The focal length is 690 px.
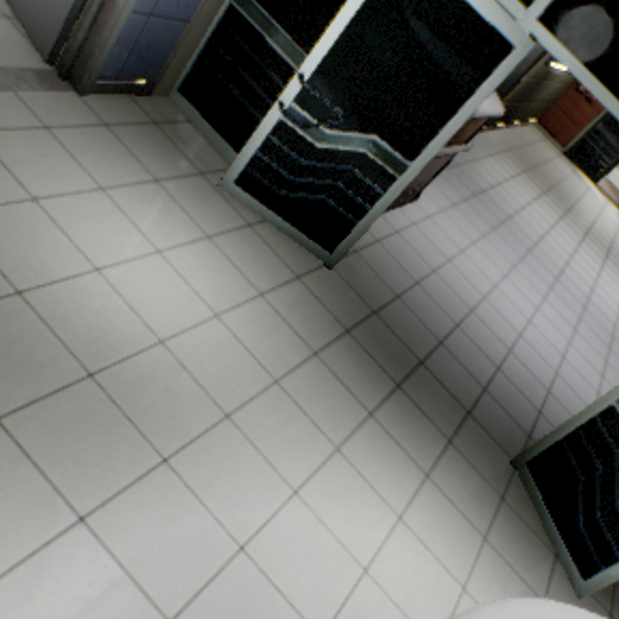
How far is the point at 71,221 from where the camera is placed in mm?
3628

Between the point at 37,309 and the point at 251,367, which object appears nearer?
the point at 37,309

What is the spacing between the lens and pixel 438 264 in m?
6.55

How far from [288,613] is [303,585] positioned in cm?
17

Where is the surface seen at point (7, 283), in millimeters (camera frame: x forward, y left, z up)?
(3061, 1347, 105)

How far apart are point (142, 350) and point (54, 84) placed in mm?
2111

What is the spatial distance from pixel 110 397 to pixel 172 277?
103 cm

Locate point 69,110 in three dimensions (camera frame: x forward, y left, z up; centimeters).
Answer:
(434, 149, 122)

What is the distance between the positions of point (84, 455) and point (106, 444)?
0.38 ft

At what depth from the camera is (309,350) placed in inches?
166

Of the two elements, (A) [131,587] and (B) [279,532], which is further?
(B) [279,532]

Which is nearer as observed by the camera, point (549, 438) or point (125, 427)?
point (125, 427)

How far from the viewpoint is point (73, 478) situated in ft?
8.52

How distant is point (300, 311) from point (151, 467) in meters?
1.82

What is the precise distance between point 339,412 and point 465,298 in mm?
2845

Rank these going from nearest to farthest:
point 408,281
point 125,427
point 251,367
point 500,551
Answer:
point 125,427
point 251,367
point 500,551
point 408,281

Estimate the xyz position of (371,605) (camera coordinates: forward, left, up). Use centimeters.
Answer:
(310, -29, -138)

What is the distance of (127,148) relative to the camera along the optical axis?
4464 mm

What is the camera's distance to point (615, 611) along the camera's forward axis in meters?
4.38

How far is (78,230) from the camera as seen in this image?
3614mm

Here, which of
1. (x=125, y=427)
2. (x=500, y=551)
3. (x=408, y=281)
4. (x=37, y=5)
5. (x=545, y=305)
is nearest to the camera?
(x=125, y=427)

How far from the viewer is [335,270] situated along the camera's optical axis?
5135 mm

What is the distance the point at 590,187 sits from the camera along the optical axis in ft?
51.3
